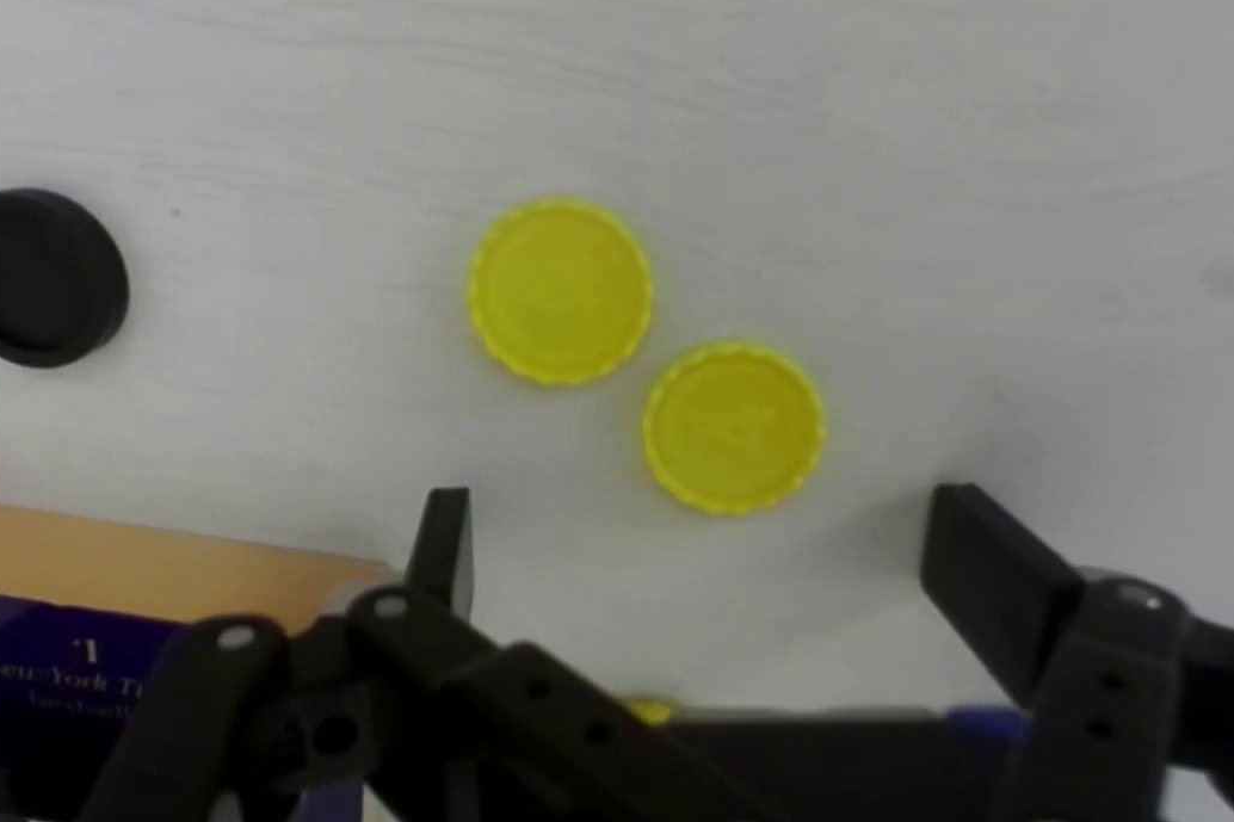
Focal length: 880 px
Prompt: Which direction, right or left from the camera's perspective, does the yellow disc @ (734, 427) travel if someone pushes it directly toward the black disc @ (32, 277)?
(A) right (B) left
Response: (B) left

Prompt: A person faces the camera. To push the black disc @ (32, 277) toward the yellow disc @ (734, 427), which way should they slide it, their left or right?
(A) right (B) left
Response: (B) left

